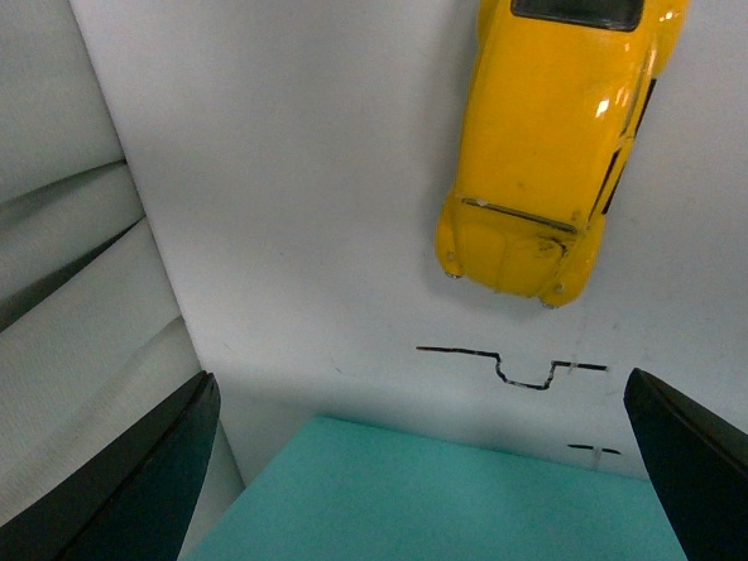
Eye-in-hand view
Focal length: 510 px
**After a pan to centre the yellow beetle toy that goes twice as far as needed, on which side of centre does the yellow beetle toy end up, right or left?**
Left

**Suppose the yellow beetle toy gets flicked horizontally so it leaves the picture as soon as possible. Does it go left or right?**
Right

